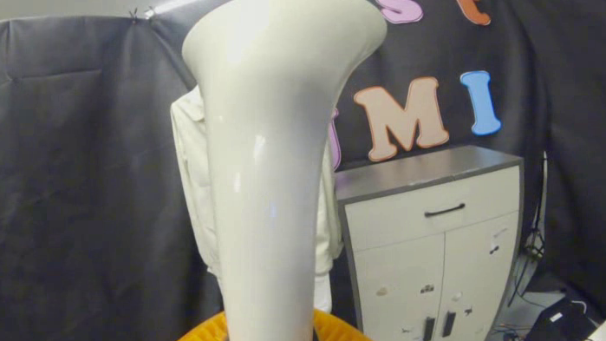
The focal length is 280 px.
which of the grey-topped white cabinet @ (x=433, y=254) and the garment steamer @ (x=270, y=203) does the camera see from farther away The grey-topped white cabinet
Find the depth of the pale garment @ (x=188, y=167). (in centimetres) Roughly is fine. 75 cm
How far from the camera would you say point (x=126, y=234) is, in centimetres? Roughly is fine. 72 cm
Need depth of point (x=354, y=221) from the camera. (in centimetres) Roughly is fine. 67 cm
Estimate the true distance between the grey-topped white cabinet @ (x=433, y=254) and point (x=126, y=234). (in centimetres) Roughly is fine. 89 cm
Determine whether point (x=128, y=274) is located at a distance greater than 130 cm from the camera. No
Could you estimate how far point (x=411, y=190) is from the camera, in centimetres? Roughly is fine. 64 cm
For this image, determine the depth of point (x=172, y=41). (in centimetres) Roughly is fine. 100 cm
